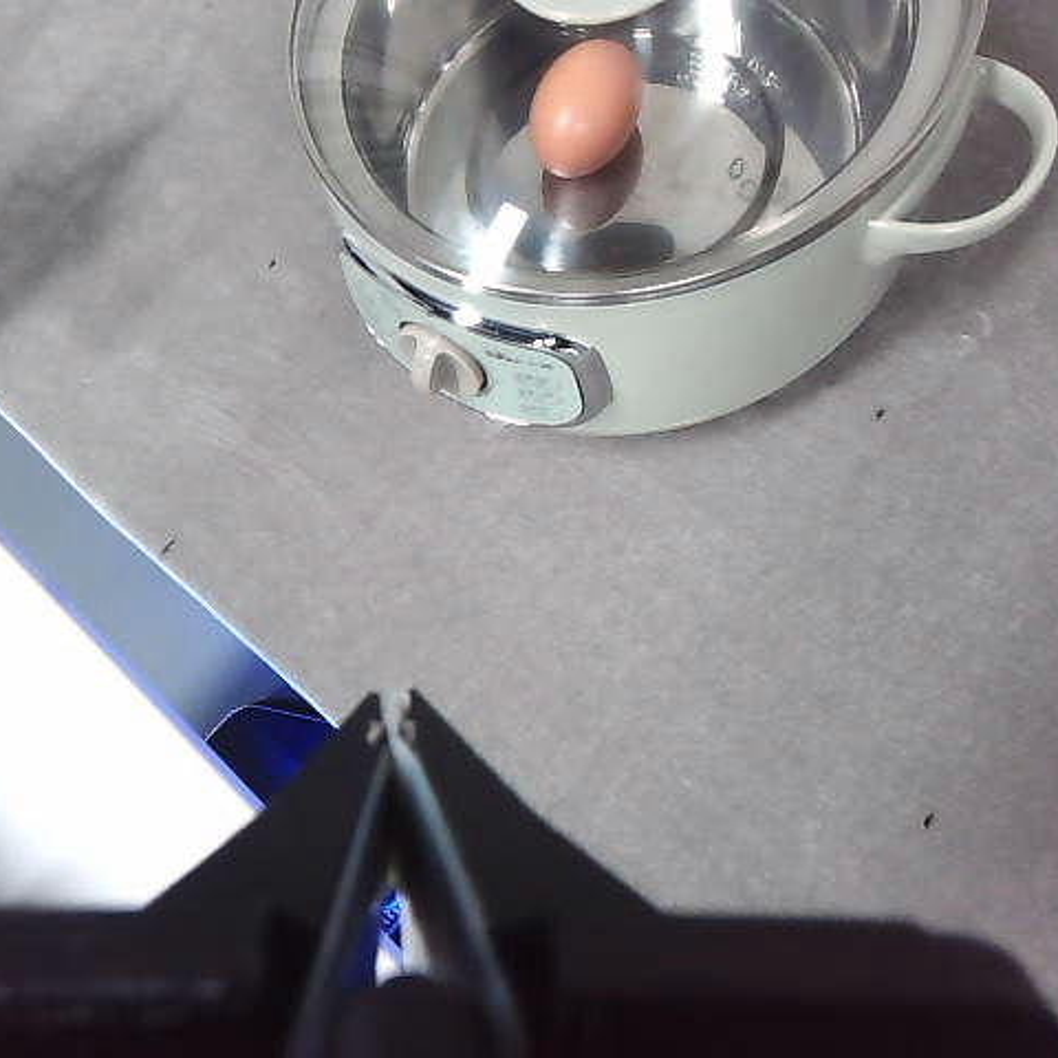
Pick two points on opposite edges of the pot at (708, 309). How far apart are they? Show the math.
Physical size: about 22.4 cm
Opposite edges: (336, 219), (1015, 219)
Size in the image = 1015 - 336 = 679 px
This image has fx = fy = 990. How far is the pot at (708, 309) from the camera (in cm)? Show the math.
Distance from the camera = focal length * physical size / size in the image = 990 * 22.4 / 679 = 32.7 cm
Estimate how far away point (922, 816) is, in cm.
37.8
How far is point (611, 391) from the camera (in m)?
0.376
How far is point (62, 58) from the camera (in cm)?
60.2
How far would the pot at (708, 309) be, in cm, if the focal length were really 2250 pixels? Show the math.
Distance from the camera = focal length * physical size / size in the image = 2250 * 22.4 / 679 = 74.2 cm
